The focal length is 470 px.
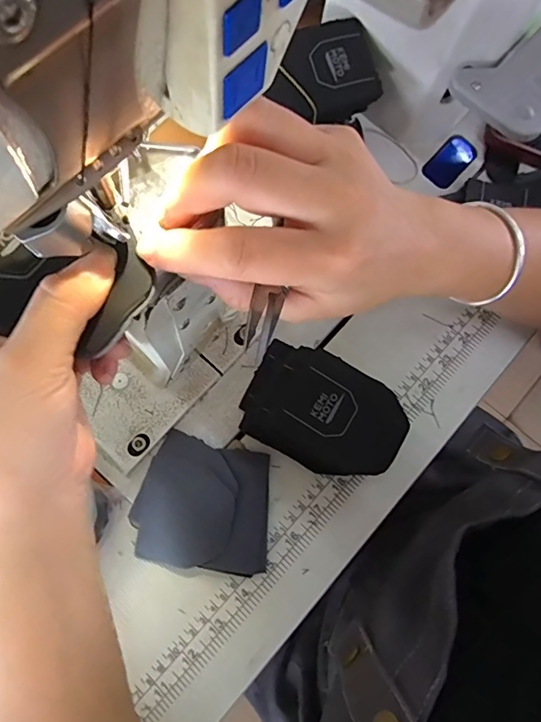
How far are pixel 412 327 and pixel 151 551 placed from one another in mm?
256

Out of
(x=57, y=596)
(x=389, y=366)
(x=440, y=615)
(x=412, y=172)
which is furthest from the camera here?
(x=412, y=172)

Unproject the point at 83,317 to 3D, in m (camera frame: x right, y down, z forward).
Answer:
(-0.067, -0.016, 0.169)

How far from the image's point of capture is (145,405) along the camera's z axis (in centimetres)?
34.4

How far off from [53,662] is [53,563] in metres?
0.05

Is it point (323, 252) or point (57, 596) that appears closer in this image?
point (323, 252)

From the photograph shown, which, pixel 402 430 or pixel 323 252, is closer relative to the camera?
pixel 323 252

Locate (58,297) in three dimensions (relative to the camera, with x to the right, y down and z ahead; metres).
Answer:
(-0.074, -0.022, 0.163)

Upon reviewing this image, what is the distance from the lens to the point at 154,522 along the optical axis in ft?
1.10

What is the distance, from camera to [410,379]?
36.2cm

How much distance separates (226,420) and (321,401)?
0.08 meters

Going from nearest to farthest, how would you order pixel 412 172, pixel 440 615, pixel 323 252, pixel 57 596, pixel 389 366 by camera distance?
pixel 323 252
pixel 57 596
pixel 440 615
pixel 389 366
pixel 412 172

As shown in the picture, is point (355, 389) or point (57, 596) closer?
point (57, 596)

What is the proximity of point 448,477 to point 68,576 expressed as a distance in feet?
1.27

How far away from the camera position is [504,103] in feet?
1.03

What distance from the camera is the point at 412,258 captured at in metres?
0.21

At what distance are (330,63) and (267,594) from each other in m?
0.38

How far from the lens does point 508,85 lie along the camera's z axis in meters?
0.32

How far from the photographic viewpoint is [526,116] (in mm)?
312

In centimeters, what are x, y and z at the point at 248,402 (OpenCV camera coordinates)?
(-1.6, 3.2, 35.7)

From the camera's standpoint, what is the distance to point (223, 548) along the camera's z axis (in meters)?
0.32

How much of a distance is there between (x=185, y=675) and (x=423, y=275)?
0.966 ft

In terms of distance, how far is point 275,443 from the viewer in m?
0.33
